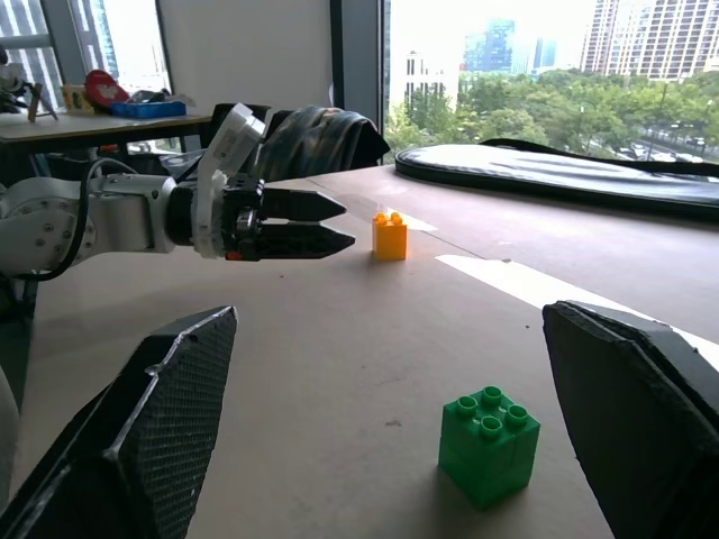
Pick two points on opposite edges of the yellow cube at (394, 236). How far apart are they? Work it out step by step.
Actual size ≈ 3.3 cm
Opposite edges: (373, 236), (407, 236)
Size in pixels = 407 - 373 = 34 px
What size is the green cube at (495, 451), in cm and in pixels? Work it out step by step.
Actual size ≈ 5.3 cm
Opposite edges: (452, 402), (525, 486)
Size in pixels = sqrt((525 - 452)^2 + (486 - 402)^2) = 111 px
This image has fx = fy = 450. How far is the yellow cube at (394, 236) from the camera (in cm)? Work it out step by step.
Depth = focal length * actual size / size in pixels = 450 * 3.3 / 34 = 43.7 cm
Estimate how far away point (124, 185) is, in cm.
32.8
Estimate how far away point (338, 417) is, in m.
0.255
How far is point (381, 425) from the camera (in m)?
0.249
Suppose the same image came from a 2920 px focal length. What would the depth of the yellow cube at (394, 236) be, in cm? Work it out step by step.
Depth = focal length * actual size / size in pixels = 2920 * 3.3 / 34 = 283.4 cm
